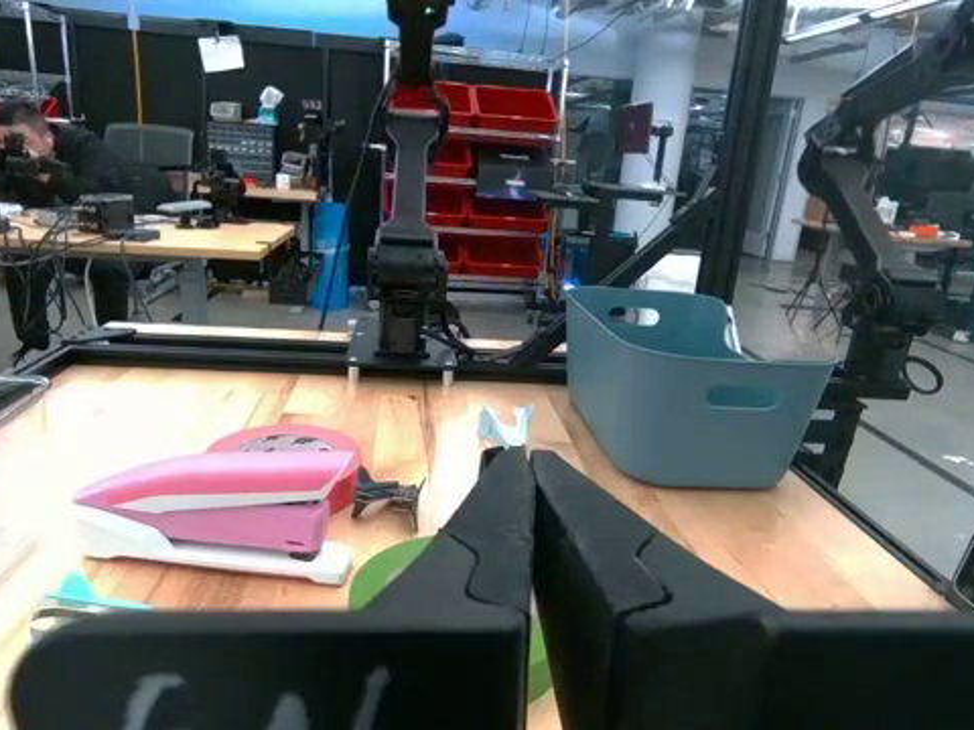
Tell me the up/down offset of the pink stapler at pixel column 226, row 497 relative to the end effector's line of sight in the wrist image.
5.7 inches down

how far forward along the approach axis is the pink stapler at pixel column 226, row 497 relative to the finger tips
approx. 9.4 inches

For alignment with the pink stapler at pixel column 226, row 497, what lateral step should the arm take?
6.1 inches to the left

